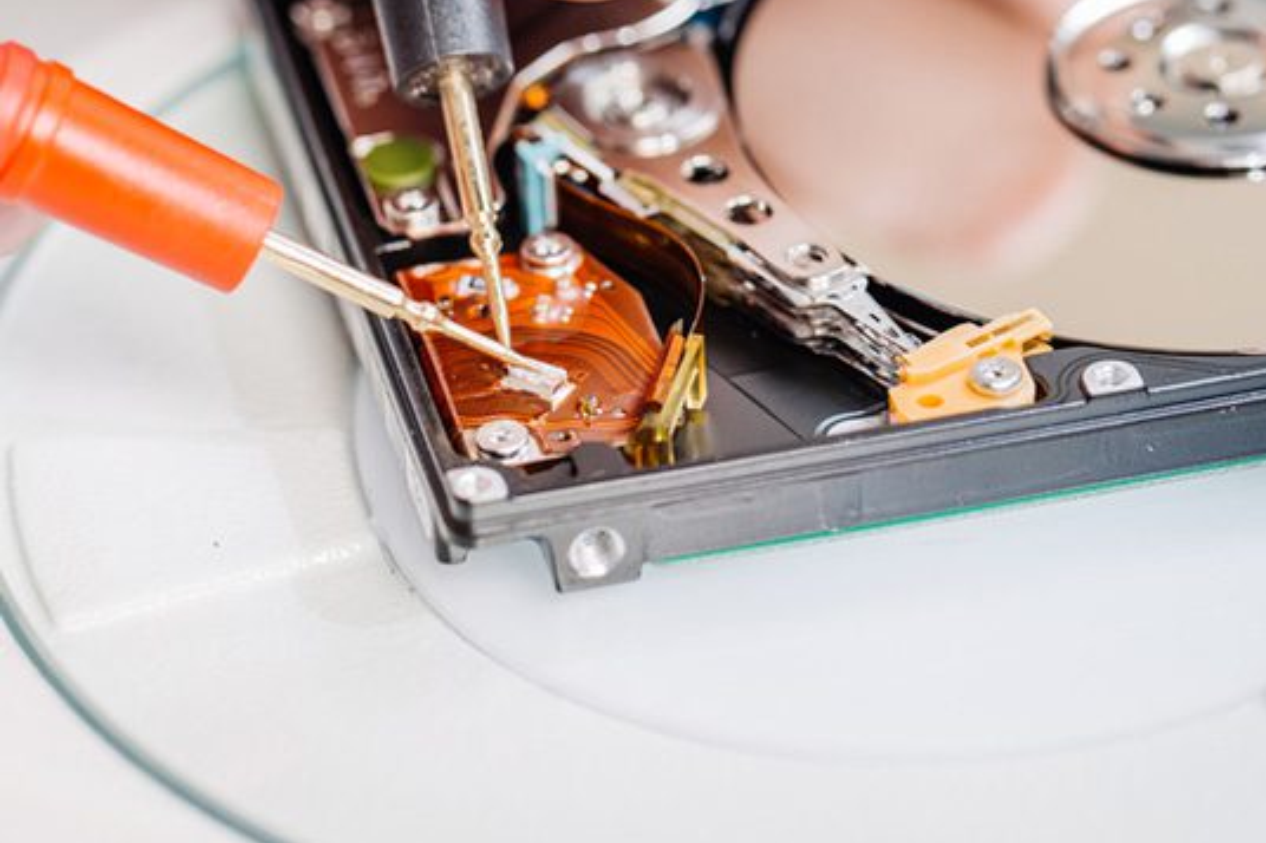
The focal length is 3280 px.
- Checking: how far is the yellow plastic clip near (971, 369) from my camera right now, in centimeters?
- 20.9 cm.
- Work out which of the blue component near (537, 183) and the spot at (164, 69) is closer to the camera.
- The blue component near (537, 183).
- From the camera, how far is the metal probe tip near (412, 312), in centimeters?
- 21.3 cm.
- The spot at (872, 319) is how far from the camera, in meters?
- 0.217 m.
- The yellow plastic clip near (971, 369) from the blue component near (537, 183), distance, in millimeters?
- 39 mm.
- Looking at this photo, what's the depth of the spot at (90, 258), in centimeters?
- 24.4 cm.
